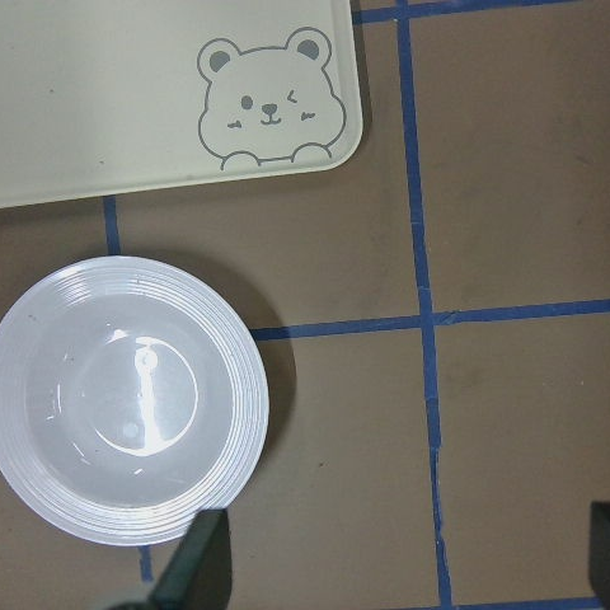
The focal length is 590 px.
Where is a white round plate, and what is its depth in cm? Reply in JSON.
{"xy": [126, 400], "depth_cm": 48.2}
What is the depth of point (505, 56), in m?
0.455
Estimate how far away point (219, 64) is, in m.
0.462
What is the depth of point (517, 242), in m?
0.465
